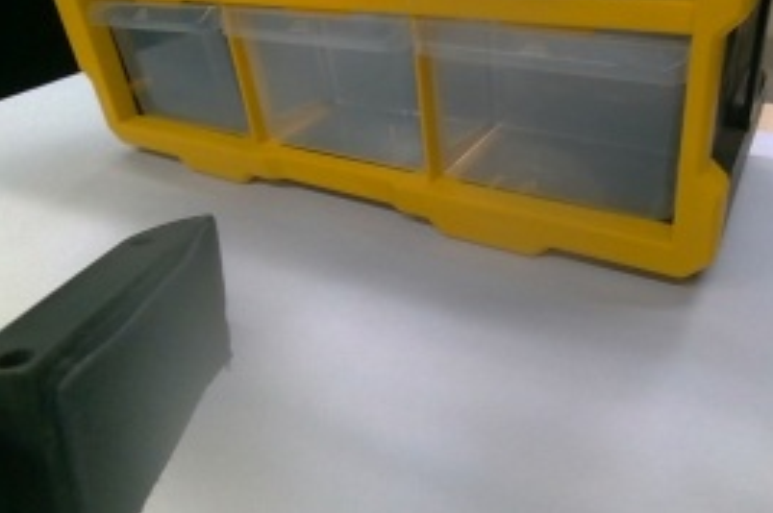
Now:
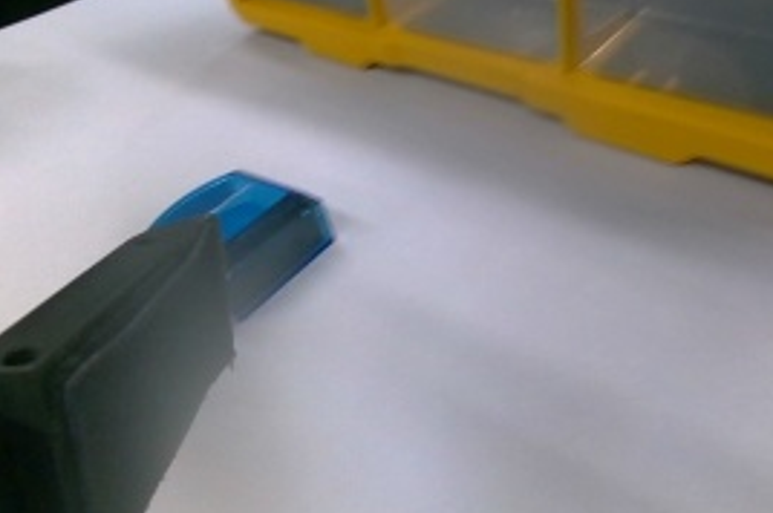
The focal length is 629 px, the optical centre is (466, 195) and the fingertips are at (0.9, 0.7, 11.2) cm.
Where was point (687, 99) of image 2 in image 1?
[539, 198]
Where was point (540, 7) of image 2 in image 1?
[410, 123]
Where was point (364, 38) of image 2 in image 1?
[245, 154]
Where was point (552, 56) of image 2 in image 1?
[420, 165]
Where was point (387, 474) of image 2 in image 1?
out of view
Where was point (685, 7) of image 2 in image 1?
[533, 120]
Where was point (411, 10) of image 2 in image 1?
[290, 127]
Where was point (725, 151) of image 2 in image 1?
[572, 241]
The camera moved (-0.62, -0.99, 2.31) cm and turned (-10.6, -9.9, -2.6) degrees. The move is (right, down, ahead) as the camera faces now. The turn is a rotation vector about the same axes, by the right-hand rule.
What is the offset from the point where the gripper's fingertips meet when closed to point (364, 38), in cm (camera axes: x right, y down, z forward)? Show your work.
In image 1: (245, 154)
Lens distortion: small
Corrected for the turn = (245, 154) rotated by (10.6, 9.9, 2.6) degrees = (361, 31)
Parallax in y = 31 − 38 = -7 px, too small to triangulate
Depth by eye ≈ 34.7 cm
Right of the camera = (x − centre x) × depth / focal length = (364 − 466) × 34.7 / 629 = -5.6 cm
Down from the camera = (y − centre y) × depth / focal length = (38 − 195) × 34.7 / 629 = -8.7 cm
Offset = (right, down, depth) − fingertips = (-5.6, -8.7, 34.7) − (0.9, 0.7, 11.2) = (-6.5, -9.4, 23.5) cm
Between the fingers? no
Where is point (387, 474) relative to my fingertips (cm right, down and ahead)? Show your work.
In image 1: out of view, so can't triangulate
Depth by eye ≈ 17.3 cm
Right of the camera = (x − centre x) × depth / focal length = (387 − 466) × 17.3 / 629 = -2.2 cm
Down from the camera = (y − centre y) × depth / focal length = (474 − 195) × 17.3 / 629 = 7.7 cm
Offset = (right, down, depth) − fingertips = (-2.2, 7.7, 17.3) − (0.9, 0.7, 11.2) = (-3.1, 7.0, 6.1) cm
Between the fingers? no
